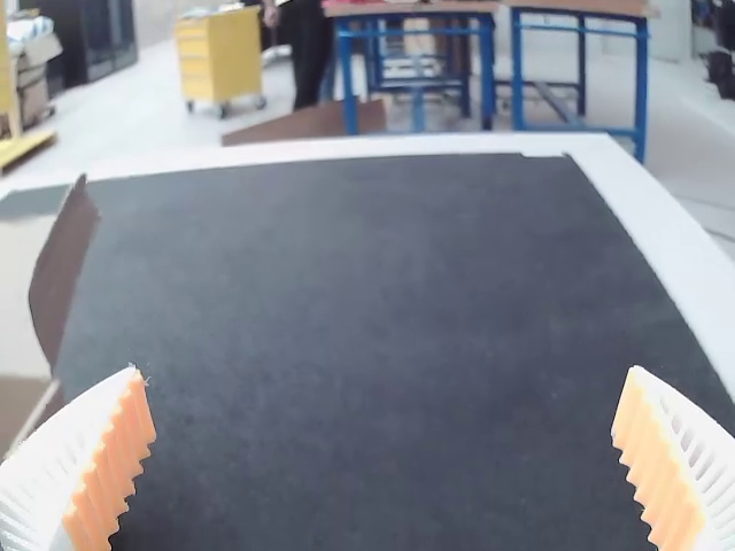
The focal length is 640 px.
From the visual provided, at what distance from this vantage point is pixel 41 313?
294mm

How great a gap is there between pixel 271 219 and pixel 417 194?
0.19 metres

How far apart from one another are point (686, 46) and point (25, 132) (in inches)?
333.80

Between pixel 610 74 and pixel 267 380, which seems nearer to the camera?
pixel 267 380

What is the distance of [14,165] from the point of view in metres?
4.66

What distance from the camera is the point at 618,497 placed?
33.9cm

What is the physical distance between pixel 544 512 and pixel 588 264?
33.8cm

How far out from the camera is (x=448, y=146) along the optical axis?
1018mm

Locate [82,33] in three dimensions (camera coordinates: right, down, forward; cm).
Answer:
(-394.9, -343.7, 694.3)

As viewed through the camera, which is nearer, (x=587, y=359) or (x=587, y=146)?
(x=587, y=359)

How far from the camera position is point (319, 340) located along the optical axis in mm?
521

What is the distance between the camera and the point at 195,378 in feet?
1.57

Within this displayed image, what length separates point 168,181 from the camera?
3.117ft

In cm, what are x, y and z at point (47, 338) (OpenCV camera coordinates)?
(-18.2, 2.7, 30.7)

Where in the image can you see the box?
(57, 270)

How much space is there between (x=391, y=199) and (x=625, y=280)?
335 mm

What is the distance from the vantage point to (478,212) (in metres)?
0.74

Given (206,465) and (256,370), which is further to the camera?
(256,370)
